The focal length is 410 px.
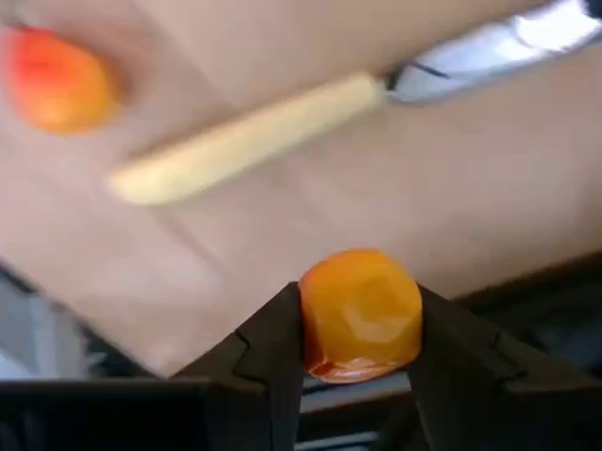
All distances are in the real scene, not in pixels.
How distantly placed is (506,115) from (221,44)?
8.7 cm

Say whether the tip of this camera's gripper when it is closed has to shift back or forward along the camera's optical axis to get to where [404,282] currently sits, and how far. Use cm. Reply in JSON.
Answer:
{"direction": "back", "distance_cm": 2.4}

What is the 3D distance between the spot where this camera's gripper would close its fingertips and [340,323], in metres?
0.028

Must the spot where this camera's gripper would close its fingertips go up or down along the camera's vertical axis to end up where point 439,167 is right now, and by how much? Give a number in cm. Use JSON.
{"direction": "up", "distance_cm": 3.8}

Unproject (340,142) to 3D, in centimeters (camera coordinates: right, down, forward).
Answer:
(1.3, -2.7, 13.2)

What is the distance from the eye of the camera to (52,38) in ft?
0.412

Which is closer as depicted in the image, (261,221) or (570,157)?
(570,157)

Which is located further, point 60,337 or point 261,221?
point 60,337

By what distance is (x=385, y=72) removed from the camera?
116 mm

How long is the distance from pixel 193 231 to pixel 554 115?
138mm

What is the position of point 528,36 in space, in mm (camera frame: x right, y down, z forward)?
(56, -46, 98)

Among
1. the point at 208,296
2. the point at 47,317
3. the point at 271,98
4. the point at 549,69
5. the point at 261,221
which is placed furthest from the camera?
the point at 47,317

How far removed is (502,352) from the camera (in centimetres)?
6.5

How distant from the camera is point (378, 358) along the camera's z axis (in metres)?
0.081

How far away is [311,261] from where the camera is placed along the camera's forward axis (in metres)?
0.170

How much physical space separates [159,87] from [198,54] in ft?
0.065

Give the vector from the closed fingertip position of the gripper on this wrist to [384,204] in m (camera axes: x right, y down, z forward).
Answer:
(0.017, -0.027, 0.035)

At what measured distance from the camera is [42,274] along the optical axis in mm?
228

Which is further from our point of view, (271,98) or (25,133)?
(25,133)

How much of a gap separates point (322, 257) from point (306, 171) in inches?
1.62

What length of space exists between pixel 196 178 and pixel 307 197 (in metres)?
0.040

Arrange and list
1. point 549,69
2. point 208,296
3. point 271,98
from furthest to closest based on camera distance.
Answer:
point 208,296
point 271,98
point 549,69

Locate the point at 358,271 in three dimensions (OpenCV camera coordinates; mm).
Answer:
(12, 10, 84)

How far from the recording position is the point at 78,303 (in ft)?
0.778

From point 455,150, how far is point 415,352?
2.70 inches

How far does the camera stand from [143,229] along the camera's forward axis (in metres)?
0.183

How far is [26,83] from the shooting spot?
0.395 ft
